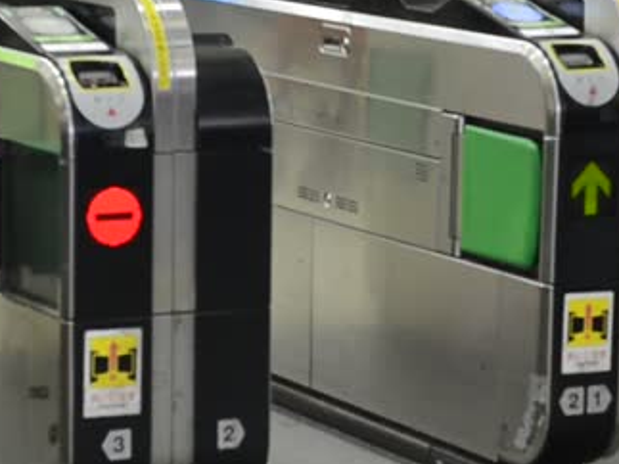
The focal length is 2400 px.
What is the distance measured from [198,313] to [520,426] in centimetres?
93

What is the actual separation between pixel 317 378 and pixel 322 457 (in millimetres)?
409

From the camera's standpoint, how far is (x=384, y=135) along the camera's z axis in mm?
6029

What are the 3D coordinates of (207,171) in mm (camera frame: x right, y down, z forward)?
(-212, -126, 5022)

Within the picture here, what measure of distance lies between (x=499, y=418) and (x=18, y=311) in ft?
3.96

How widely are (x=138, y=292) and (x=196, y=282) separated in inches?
5.2

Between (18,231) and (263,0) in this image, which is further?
(263,0)

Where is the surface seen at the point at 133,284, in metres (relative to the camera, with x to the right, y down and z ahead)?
(-0.37, 0.11, 5.00)

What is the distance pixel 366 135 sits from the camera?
610 cm

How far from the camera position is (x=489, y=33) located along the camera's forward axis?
18.6 feet

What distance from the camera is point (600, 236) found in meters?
5.49

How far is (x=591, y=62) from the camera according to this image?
5433 mm

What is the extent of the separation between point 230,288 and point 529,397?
847mm

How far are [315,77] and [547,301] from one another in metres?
1.12

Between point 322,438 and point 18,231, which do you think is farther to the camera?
point 322,438

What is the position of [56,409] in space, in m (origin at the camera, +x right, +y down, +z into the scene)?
(-0.53, 0.37, 5.06)

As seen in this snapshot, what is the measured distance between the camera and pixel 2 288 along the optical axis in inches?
208

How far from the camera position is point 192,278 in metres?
5.06

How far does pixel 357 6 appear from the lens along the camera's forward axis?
629cm

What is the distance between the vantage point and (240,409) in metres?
5.18

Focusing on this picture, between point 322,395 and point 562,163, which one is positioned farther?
point 322,395
